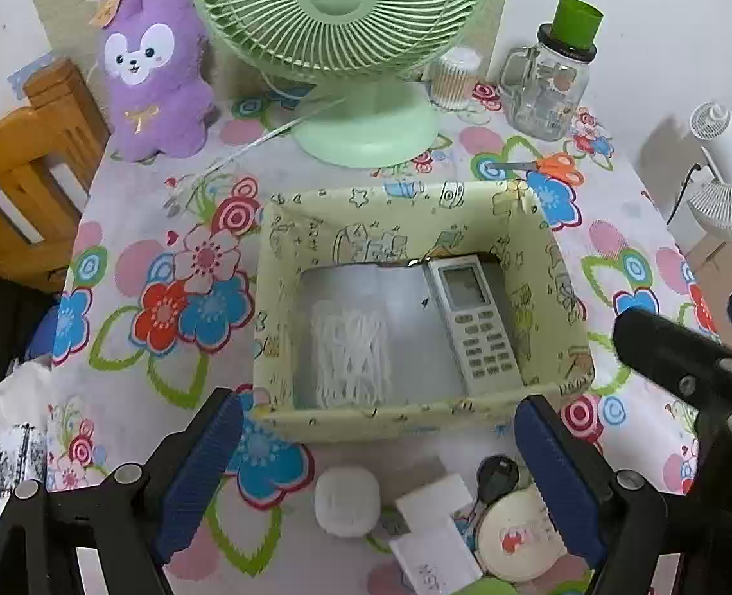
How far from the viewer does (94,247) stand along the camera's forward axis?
1.175 feet

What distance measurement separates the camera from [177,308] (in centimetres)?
33.0

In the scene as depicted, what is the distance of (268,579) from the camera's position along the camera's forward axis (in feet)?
0.757

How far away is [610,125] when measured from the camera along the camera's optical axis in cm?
61.5

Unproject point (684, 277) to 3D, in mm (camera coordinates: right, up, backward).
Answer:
(379, 21, -356)

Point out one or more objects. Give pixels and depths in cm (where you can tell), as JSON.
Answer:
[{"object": "coiled white cable", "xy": [350, 360]}, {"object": "white round-cornered case", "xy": [347, 501], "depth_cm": 24.6}, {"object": "white remote control", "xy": [475, 318], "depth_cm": 29.9}, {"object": "green desk fan", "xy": [343, 0], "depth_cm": 20.4}, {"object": "purple plush toy", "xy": [154, 74], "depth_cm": 32.5}, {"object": "fabric bin", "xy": [546, 276], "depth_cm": 25.3}]

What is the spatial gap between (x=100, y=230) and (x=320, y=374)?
1.016 feet

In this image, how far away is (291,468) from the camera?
0.893ft

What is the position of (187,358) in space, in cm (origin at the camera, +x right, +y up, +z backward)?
(-15.2, -5.3, -30.8)

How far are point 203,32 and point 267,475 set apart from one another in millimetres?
440

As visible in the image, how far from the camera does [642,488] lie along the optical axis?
63mm

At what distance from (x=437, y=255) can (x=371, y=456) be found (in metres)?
0.171

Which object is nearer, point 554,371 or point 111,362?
point 554,371

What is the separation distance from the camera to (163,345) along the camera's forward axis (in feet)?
1.027

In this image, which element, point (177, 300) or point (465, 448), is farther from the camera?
point (177, 300)

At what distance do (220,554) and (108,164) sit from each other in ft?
1.527

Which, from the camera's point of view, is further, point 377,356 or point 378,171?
point 378,171

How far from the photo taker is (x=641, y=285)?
349 millimetres
